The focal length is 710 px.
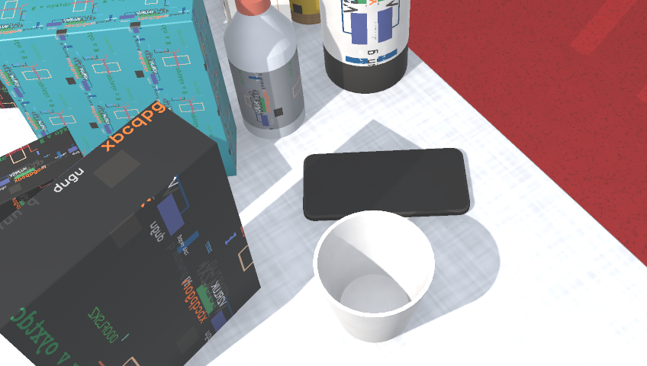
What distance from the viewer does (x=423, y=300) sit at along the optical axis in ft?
1.940

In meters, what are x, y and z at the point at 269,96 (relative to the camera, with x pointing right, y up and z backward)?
(-0.050, 0.080, -0.652)

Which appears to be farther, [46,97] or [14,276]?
[46,97]

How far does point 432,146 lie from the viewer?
68.5cm

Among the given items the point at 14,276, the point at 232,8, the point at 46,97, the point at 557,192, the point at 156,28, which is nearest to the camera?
the point at 14,276

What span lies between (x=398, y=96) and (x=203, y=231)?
1.022 feet

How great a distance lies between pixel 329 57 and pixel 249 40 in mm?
130

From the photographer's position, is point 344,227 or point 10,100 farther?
point 10,100

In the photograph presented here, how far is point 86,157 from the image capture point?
44.3 cm

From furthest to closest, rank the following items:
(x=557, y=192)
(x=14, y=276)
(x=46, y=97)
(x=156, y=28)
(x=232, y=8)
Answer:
(x=232, y=8), (x=557, y=192), (x=46, y=97), (x=156, y=28), (x=14, y=276)

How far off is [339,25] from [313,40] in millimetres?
121

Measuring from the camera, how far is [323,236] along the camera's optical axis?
21.33 inches

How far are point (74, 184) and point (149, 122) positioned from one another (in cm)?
6.2

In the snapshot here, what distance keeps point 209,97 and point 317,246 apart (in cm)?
15.8

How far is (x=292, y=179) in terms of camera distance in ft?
2.206

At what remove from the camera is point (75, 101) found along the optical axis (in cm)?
57.9

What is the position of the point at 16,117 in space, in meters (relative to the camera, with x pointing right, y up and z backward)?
(-0.323, 0.069, -0.743)

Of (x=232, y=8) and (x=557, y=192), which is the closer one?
(x=557, y=192)

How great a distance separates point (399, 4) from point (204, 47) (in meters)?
0.196

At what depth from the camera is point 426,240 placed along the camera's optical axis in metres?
0.534

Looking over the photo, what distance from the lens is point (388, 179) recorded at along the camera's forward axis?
655 mm

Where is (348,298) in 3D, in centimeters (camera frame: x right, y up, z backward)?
(2.1, -9.7, -59.3)

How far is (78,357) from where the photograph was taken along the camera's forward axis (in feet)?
1.477
